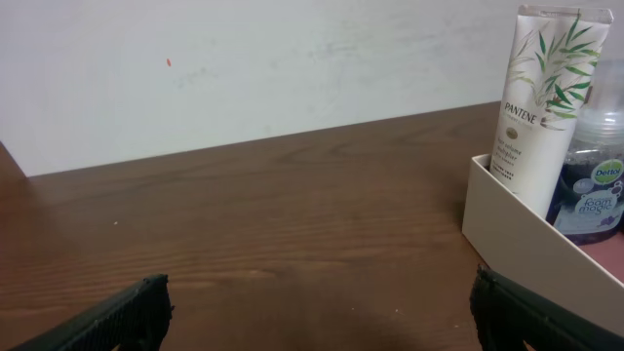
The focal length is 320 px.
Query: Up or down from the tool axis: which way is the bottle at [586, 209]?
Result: Down.
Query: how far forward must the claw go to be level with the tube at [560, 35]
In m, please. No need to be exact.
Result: 0.15m.
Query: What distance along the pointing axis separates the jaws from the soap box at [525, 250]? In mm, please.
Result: 114mm.
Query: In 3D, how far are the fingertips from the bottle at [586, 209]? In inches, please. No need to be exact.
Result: 12in.
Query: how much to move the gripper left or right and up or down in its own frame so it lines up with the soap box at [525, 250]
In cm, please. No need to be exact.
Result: 16cm to the right, 8cm down.
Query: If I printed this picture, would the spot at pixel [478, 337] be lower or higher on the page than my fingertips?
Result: Lower.
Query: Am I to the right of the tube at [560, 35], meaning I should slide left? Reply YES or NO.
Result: NO.
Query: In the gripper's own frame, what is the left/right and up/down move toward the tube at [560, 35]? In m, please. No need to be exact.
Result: 0.16m to the right, 0.07m up.
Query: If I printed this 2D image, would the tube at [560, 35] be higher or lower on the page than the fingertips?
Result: Higher.
